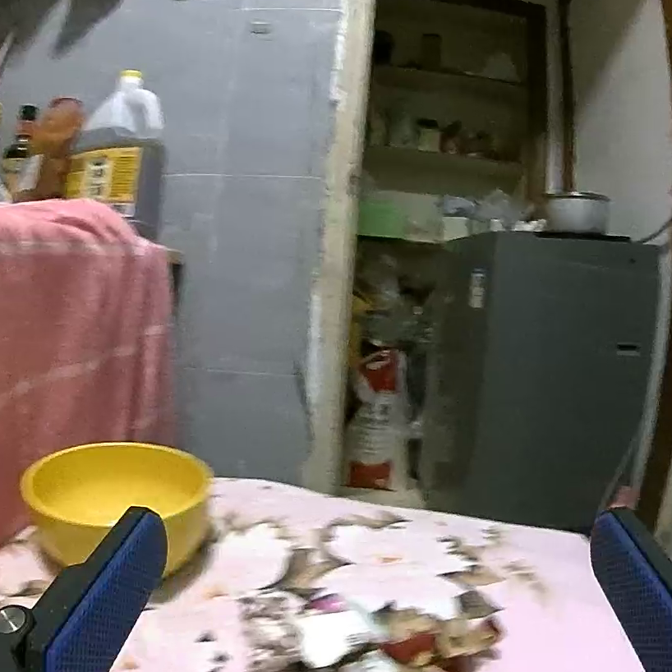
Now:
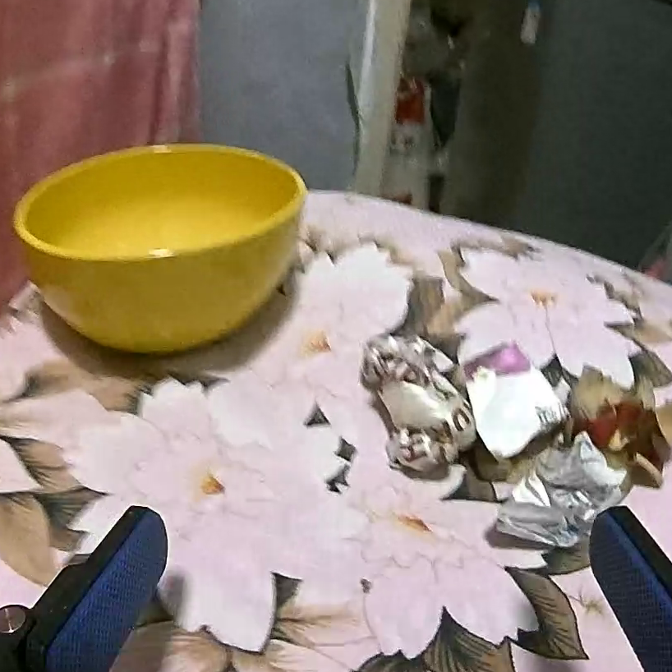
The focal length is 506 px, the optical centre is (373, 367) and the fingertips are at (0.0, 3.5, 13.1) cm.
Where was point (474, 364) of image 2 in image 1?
[309, 607]
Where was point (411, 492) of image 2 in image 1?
out of view
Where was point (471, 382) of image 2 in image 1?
[304, 619]
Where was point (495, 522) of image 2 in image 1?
out of view
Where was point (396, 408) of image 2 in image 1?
[250, 633]
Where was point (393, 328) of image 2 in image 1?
[268, 584]
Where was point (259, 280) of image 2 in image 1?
[180, 546]
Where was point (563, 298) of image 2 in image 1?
[407, 558]
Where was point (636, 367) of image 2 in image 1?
[465, 602]
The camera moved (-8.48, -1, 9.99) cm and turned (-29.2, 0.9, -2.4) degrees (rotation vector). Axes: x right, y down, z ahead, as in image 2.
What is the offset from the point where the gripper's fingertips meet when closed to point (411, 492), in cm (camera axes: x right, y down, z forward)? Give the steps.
In image 1: out of view, so can't triangulate
Depth by eye ≈ 18.1 cm
Right of the camera = (x - centre x) × depth / focal length = (411 - 373) × 18.1 / 506 = 1.4 cm
Down from the camera = (y - centre y) × depth / focal length = (492 - 367) × 18.1 / 506 = 4.5 cm
Offset = (right, down, depth) - fingertips = (1.4, 4.5, 18.1) - (0.0, 3.5, 13.1) = (1.4, 1.0, 5.0) cm
Between the fingers? no
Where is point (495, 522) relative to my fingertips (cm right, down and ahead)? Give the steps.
In image 1: out of view, so can't triangulate
Depth by eye ≈ 17.3 cm
Right of the camera ≈ 4.4 cm
Down from the camera ≈ 5.6 cm
Offset = (right, down, depth) - fingertips = (4.4, 5.6, 17.3) - (0.0, 3.5, 13.1) = (4.4, 2.1, 4.2) cm
Between the fingers? no
